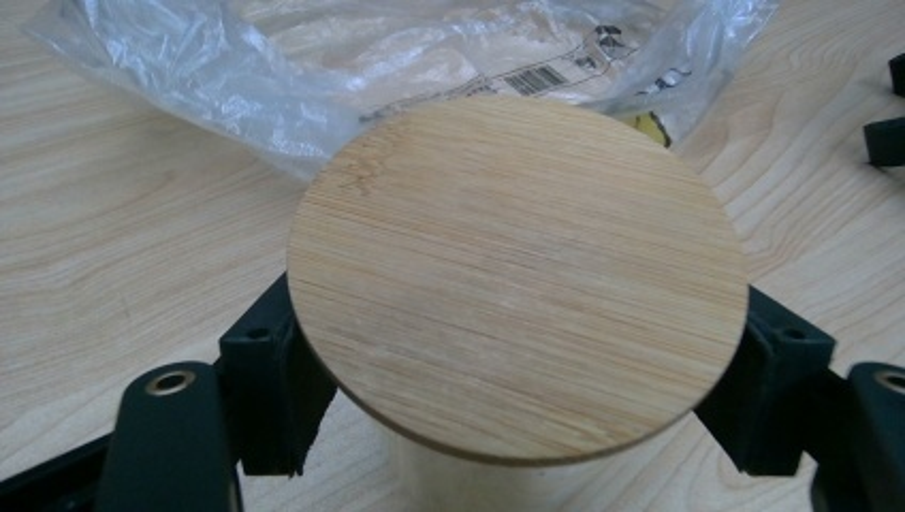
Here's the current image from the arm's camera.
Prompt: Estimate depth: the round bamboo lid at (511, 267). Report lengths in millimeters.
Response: About 69 mm from the camera.

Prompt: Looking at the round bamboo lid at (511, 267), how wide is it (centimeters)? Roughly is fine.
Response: Approximately 7 cm.

